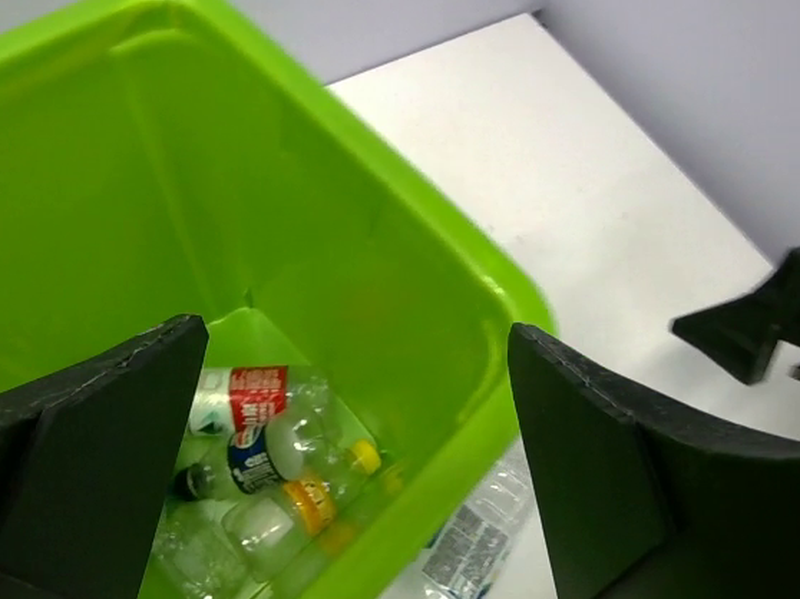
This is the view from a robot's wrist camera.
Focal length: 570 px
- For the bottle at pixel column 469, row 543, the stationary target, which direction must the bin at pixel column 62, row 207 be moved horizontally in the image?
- Right.
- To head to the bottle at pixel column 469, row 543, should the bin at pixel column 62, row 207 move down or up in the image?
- Down.
